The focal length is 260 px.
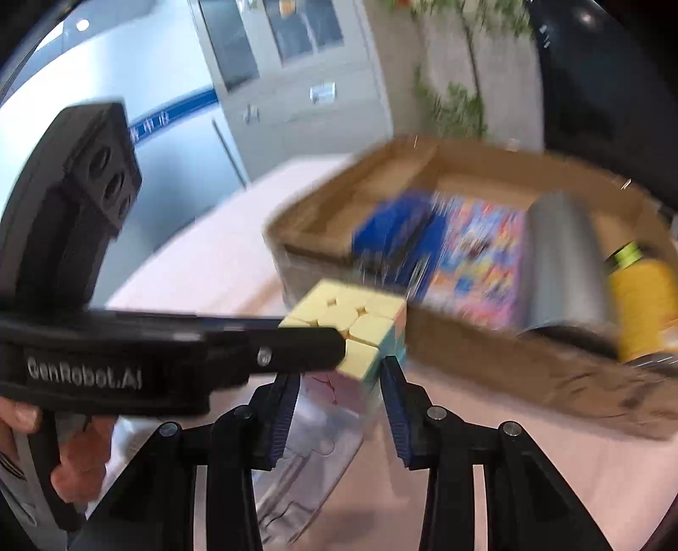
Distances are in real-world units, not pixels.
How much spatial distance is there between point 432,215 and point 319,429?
223 millimetres

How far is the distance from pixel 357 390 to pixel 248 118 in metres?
1.21

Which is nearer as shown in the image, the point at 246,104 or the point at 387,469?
the point at 387,469

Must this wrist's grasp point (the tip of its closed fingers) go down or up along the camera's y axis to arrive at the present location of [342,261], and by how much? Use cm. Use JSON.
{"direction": "up", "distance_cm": 5.8}

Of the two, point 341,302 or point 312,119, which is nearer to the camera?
point 341,302

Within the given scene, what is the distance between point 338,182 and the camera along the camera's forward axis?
300 millimetres

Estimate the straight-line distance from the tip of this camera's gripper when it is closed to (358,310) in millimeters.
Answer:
28

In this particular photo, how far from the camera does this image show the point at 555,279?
12.0 centimetres

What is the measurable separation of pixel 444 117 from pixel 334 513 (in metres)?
1.10

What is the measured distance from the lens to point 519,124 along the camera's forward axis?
612 millimetres

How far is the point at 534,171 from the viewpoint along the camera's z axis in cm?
30.2

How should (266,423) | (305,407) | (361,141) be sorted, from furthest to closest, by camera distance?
1. (361,141)
2. (305,407)
3. (266,423)

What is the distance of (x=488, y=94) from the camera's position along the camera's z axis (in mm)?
616

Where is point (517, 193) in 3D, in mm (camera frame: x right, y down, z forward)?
(287, -158, 331)

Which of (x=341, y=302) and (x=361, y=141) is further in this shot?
(x=361, y=141)

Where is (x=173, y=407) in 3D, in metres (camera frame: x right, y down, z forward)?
(-0.055, 0.039, 0.066)

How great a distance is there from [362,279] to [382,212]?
62 mm

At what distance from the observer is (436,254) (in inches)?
8.91

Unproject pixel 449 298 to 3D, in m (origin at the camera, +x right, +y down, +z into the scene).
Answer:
(0.087, 0.007, 0.195)

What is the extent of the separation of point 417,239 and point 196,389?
20.1cm

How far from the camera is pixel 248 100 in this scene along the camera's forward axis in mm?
840

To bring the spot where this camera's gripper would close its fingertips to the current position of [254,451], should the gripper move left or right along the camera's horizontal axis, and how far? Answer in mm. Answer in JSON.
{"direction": "left", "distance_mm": 27}

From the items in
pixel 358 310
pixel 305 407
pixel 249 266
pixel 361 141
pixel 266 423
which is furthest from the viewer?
pixel 361 141

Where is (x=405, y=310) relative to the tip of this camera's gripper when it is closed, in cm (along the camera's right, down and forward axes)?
(3.4, -2.5, 0.8)

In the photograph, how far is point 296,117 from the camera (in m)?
0.80

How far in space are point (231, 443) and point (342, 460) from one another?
0.11 m

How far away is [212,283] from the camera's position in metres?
0.34
